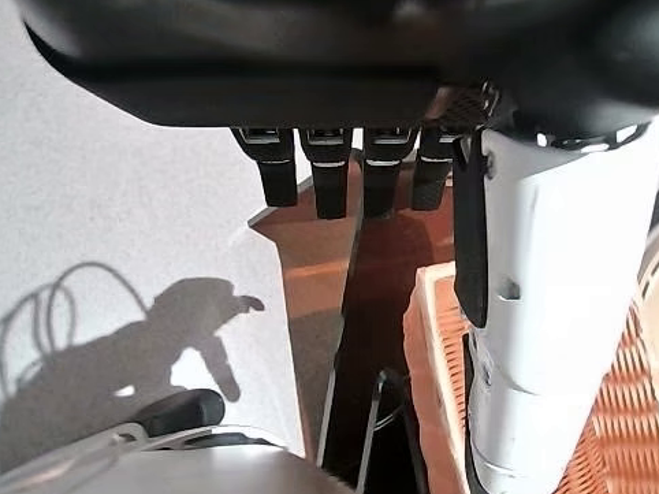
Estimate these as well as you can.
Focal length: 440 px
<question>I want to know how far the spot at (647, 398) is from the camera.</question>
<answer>Approximately 377 mm</answer>
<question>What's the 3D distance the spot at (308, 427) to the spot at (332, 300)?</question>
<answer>Approximately 197 mm</answer>
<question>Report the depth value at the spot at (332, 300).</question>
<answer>Approximately 737 mm</answer>
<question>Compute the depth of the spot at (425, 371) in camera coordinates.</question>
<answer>Approximately 277 mm</answer>
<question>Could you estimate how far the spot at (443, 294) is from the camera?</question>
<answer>Approximately 281 mm</answer>
